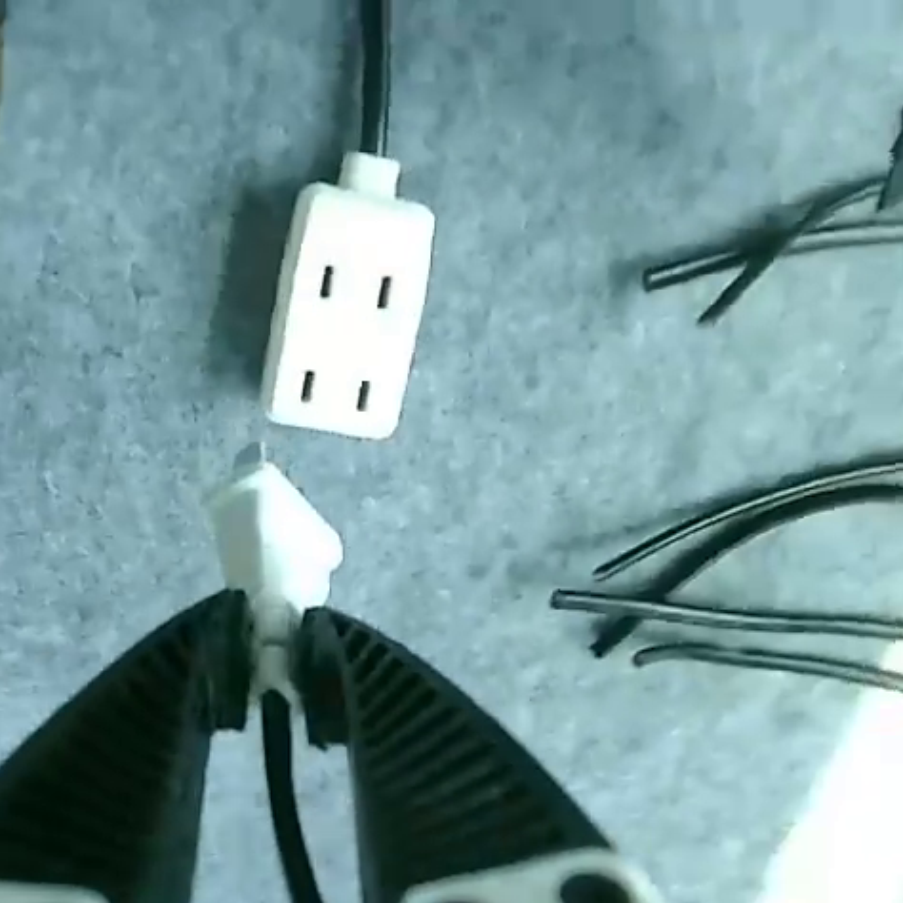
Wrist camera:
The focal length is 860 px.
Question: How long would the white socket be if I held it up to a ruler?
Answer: 2.2in

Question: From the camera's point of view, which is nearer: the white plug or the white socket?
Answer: The white plug

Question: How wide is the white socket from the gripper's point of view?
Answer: 1.2in

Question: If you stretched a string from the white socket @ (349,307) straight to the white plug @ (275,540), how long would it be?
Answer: 2.2in

